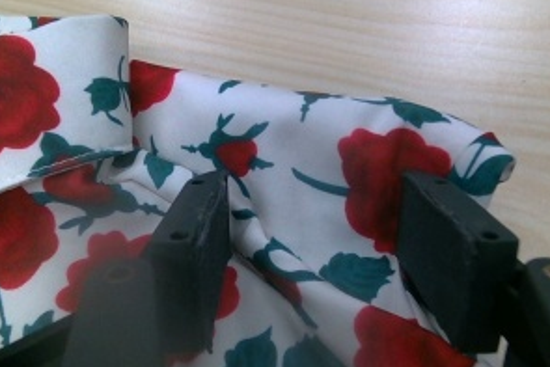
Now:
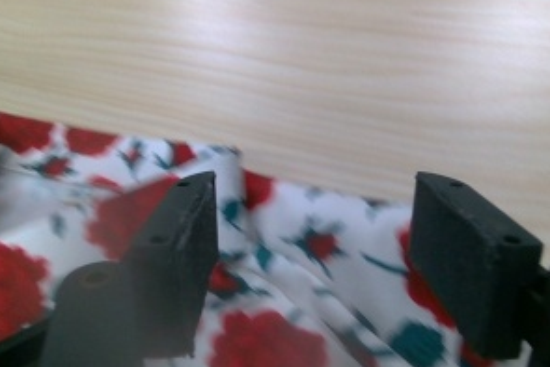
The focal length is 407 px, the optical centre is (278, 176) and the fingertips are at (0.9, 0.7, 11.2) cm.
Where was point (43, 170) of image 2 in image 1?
out of view
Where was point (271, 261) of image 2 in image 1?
[167, 174]
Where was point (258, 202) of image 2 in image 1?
[150, 96]
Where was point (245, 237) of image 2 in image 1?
[129, 137]
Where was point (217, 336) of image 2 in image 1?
[77, 262]
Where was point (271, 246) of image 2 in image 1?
[167, 155]
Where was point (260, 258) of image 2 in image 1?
[152, 169]
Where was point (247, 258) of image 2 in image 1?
[133, 167]
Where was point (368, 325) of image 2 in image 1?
[293, 250]
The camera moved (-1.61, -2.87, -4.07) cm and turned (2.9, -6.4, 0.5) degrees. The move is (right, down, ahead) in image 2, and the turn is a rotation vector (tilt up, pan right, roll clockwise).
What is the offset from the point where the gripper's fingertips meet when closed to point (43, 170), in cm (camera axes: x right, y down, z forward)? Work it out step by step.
Match in image 1: out of view, so can't triangulate
Depth by eye: about 19.2 cm
Right of the camera = (x - centre x) * depth / focal length = (43 - 278) * 19.2 / 407 = -11.1 cm
Down from the camera = (y - centre y) * depth / focal length = (170 - 176) * 19.2 / 407 = -0.3 cm
From the fingertips = (right, down, depth) - fingertips = (-11.1, -0.3, 19.2) - (0.9, 0.7, 11.2) = (-12.0, -1.0, 8.0) cm
Would closing now pinch that exact spot? no
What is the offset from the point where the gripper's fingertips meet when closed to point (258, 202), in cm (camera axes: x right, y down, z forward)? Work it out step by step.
Match in image 1: (150, 96)
Lens distortion: small
Corrected for the turn = (150, 96) rotated by (-2.9, 6.4, -0.5) degrees = (199, 120)
Disparity in y = 120 - 202 = -82 px
Pixels from centre = 120 - 176 = -56 px
Depth = (focal length * move down - pixels from centre * move ahead) / disparity = (407 * (-2.87) - (-56) * (-4.07)) / (-82) = (-1168.09 - 227.92) / (-82) = -1396.01 / (-82) = 17.0 cm
Right of the camera = (x - centre x) * depth / focal length = (258 - 278) * 17.0 / 407 = -0.8 cm
Down from the camera = (y - centre y) * depth / focal length = (202 - 176) * 17.0 / 407 = 1.1 cm
From the fingertips = (right, down, depth) - fingertips = (-0.8, 1.1, 17.0) - (0.9, 0.7, 11.2) = (-1.7, 0.4, 5.8) cm
Would closing now pinch that exact spot? no
